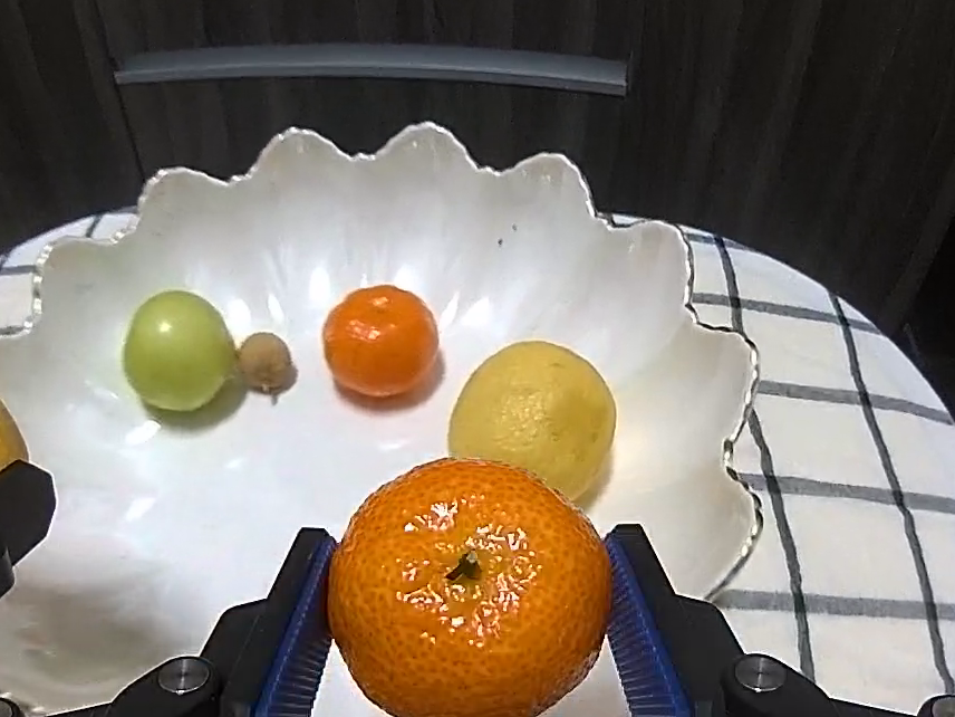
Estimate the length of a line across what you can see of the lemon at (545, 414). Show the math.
Physical size ≈ 5.2 cm
Opposite edges: (464, 385), (611, 439)
Size in pixels = √((611 − 464)² + (439 − 385)²) = 157 px
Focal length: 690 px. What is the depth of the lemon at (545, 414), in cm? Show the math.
Depth = focal length × physical size / size in pixels = 690 × 5.2 / 157 = 22.9 cm
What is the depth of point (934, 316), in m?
0.681
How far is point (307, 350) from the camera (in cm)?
29.9
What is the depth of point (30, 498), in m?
0.118
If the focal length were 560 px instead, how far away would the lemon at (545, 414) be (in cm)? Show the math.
Depth = focal length × physical size / size in pixels = 560 × 5.2 / 157 = 18.5 cm
